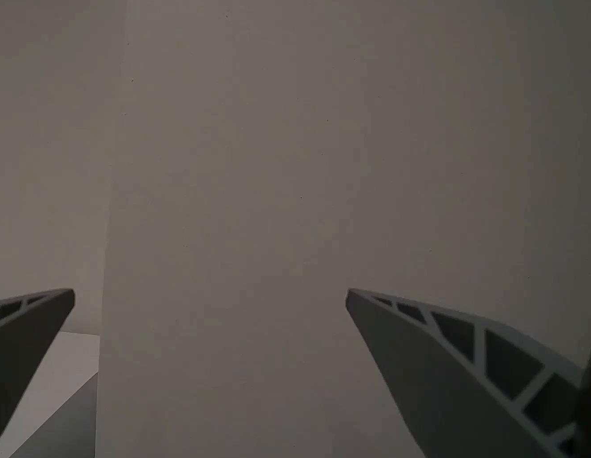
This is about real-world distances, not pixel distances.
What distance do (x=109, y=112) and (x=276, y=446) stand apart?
1.312ft

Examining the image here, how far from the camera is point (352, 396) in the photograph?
0.730 ft

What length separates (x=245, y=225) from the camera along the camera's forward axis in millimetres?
212

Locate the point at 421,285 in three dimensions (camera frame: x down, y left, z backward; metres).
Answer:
(0.028, -0.064, -0.229)

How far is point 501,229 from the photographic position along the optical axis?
0.773ft

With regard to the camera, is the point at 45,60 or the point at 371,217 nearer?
the point at 371,217

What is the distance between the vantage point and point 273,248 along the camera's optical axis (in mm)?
214

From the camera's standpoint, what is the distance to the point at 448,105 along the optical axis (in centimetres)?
23.1

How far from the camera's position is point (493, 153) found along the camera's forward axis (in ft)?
0.771

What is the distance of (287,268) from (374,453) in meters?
0.103

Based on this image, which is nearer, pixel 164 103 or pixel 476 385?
pixel 476 385

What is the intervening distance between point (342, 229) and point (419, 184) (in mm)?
46

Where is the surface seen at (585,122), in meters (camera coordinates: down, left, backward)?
(-0.057, -0.167, -0.245)

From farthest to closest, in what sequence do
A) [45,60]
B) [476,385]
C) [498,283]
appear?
[45,60]
[498,283]
[476,385]

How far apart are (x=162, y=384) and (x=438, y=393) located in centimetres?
15.7

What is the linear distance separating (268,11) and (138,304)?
0.542 ft

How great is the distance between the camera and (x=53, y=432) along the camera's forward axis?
216mm

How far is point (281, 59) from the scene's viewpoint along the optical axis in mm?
215

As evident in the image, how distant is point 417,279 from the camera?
229mm

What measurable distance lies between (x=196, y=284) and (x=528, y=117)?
0.648 feet

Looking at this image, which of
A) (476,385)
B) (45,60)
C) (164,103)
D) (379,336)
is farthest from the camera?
(45,60)

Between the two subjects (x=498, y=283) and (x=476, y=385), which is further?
(x=498, y=283)

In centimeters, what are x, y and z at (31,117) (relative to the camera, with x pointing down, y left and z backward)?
(-12.8, 30.7, -44.9)
